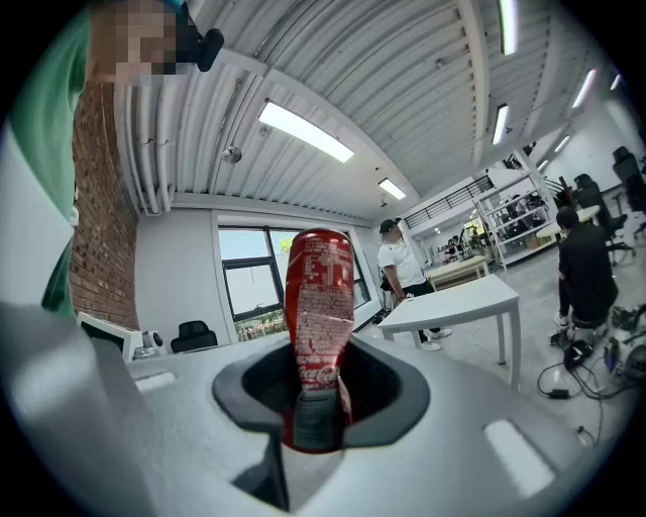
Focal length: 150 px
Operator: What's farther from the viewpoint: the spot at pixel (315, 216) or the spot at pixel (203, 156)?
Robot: the spot at pixel (315, 216)
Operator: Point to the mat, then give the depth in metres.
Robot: mat not visible
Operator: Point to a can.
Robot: (318, 312)
